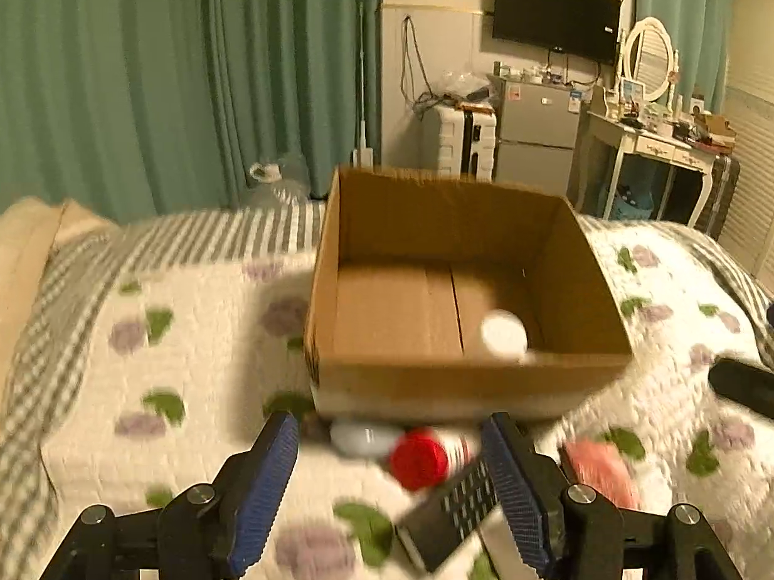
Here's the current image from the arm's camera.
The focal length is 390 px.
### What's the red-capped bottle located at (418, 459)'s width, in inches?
1.8

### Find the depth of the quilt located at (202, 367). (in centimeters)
29.6

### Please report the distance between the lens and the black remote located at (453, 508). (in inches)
7.9

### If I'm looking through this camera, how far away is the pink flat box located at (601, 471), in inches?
8.8

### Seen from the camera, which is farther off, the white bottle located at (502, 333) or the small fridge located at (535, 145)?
small fridge

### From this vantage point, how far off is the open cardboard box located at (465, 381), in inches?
8.4

